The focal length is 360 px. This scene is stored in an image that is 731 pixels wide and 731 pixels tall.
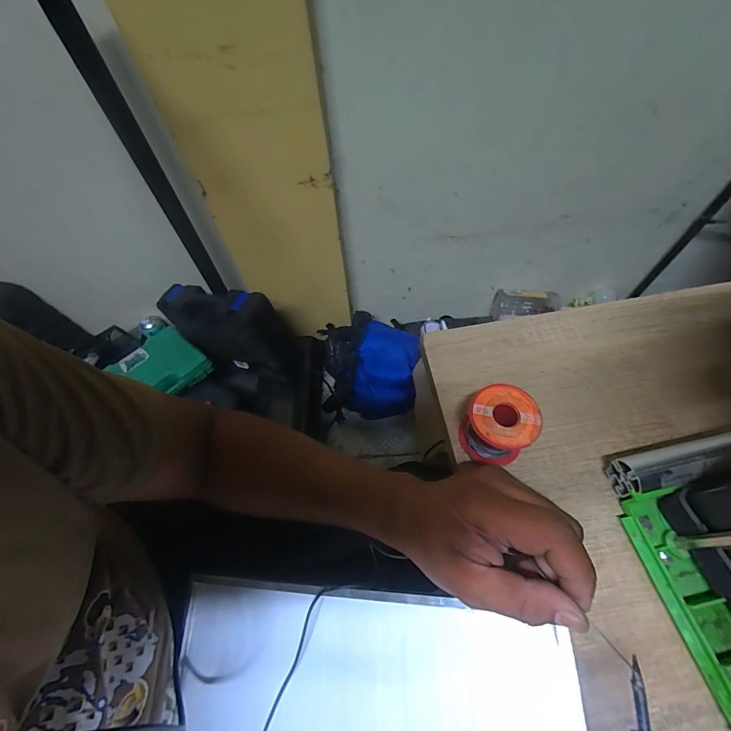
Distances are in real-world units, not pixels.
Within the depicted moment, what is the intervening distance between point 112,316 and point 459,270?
101.9 cm

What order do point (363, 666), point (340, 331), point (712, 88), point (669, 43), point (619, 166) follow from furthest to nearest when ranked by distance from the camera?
point (340, 331)
point (619, 166)
point (712, 88)
point (669, 43)
point (363, 666)

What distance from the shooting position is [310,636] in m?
0.305

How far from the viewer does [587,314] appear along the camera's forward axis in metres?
0.376

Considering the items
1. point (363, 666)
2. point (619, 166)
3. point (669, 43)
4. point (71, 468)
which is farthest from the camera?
point (619, 166)

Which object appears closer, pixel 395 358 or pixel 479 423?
pixel 479 423

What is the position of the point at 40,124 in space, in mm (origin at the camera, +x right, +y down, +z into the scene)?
(-538, -399, 591)

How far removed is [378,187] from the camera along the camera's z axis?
2.491 ft

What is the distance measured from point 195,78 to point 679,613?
2.852ft

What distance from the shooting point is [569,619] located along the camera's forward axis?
19.0 centimetres

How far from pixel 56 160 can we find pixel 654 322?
37.51 inches

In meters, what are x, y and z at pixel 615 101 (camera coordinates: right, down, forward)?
(0.458, -0.485, 0.655)

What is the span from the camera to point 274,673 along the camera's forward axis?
0.310 metres

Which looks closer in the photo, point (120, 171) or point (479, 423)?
point (479, 423)

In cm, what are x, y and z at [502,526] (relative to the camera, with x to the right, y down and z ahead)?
(7.8, 9.2, 20.3)

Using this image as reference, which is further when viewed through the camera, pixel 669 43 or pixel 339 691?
pixel 669 43

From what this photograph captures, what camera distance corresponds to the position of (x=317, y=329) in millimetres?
1138

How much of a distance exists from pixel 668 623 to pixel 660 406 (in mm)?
170

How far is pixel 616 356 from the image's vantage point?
351mm

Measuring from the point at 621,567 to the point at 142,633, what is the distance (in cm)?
39.0

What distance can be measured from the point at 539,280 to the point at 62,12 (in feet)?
3.614

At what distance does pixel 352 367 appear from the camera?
1049 mm

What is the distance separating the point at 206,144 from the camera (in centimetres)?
69.0
